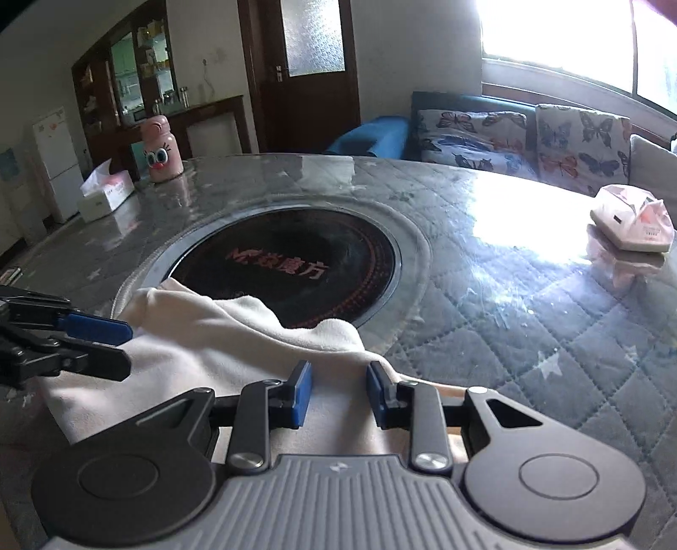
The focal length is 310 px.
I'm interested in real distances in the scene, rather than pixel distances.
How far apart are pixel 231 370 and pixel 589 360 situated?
0.235m

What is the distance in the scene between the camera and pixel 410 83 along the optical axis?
1531mm

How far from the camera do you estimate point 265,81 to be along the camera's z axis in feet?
6.530

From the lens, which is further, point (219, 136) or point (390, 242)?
point (219, 136)

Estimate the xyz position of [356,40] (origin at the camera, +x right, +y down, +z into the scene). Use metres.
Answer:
(0.109, -1.561, 1.471)

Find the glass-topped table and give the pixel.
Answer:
[528, 305]

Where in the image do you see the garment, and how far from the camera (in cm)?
[237,334], 17.4 cm

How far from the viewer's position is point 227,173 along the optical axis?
0.548 meters

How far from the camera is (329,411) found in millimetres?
143

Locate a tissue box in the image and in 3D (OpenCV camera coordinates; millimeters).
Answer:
[105,195], at (-451, -192, 466)

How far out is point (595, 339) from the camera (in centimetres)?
17.7

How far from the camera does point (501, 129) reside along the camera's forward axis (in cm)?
130.3

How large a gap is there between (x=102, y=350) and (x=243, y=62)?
97.03 inches

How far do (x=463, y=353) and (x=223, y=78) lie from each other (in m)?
2.613

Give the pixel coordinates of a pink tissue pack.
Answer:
(630,224)

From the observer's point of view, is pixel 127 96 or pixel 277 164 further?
pixel 127 96

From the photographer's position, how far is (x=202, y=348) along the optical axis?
0.176m

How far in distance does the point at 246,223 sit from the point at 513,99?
78.38 inches

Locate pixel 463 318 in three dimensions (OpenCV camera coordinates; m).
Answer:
(0.089, 0.017, 0.212)

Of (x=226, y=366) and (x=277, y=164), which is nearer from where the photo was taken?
(x=226, y=366)

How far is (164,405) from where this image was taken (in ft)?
0.245
